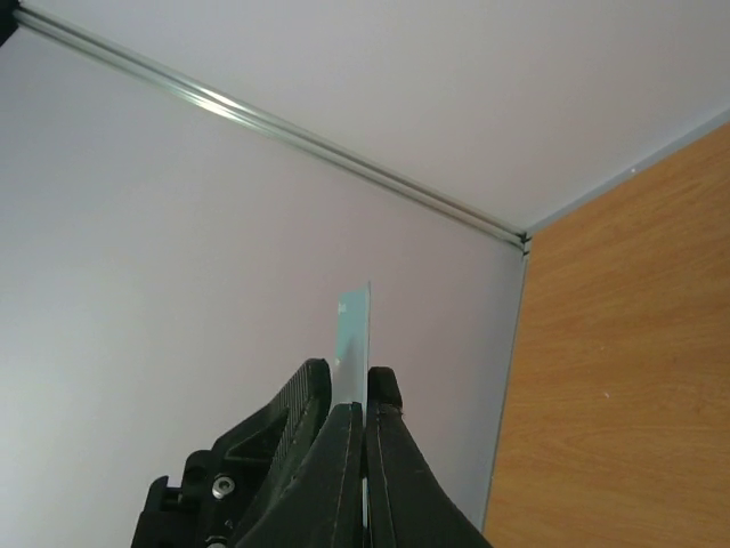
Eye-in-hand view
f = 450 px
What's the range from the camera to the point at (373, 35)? The camera is 56.8 centimetres from the point at (373, 35).
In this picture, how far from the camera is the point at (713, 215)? Maybe 47.5 centimetres.
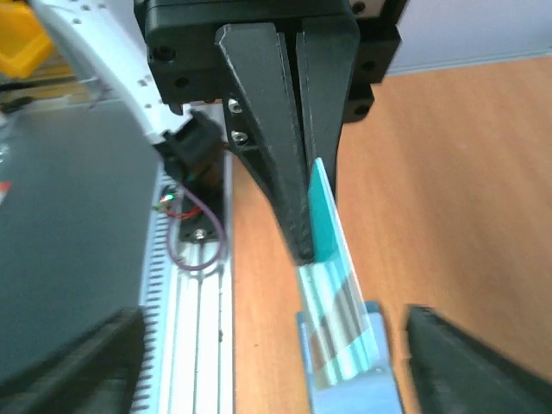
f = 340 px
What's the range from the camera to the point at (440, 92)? The camera is 63.6 centimetres from the point at (440, 92).
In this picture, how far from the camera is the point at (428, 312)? Maybe 8.5 centimetres.
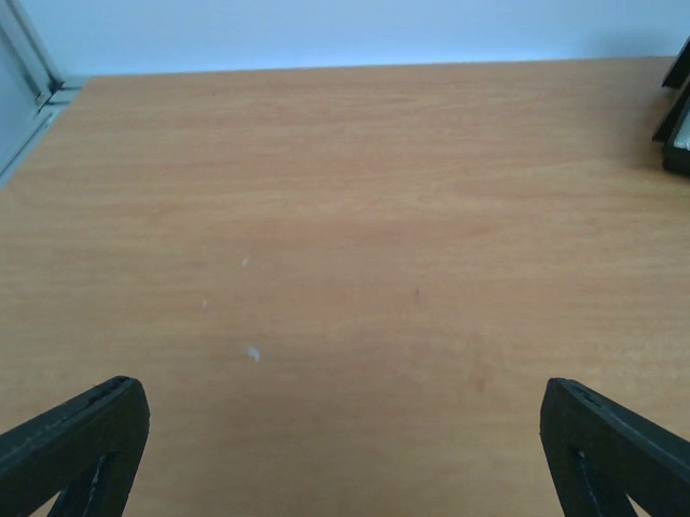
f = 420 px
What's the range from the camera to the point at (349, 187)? The camera is 29.2 centimetres from the point at (349, 187).
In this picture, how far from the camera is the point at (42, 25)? Maybe 41.0 centimetres.
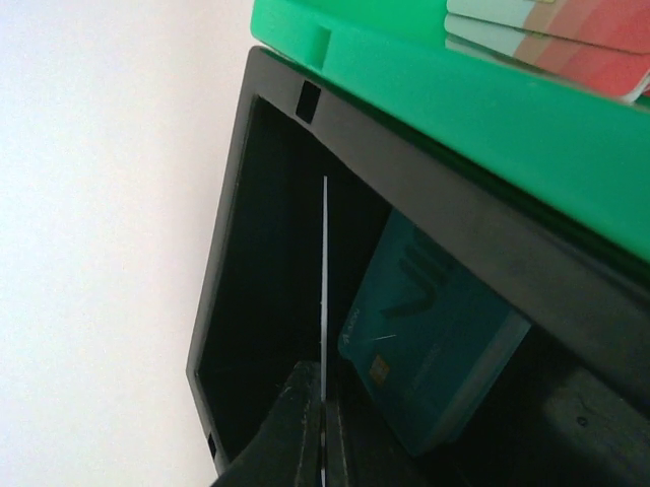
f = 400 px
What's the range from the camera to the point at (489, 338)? The camera is 11.0 centimetres from the point at (489, 338).
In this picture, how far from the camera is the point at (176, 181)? Maybe 21.0 centimetres.
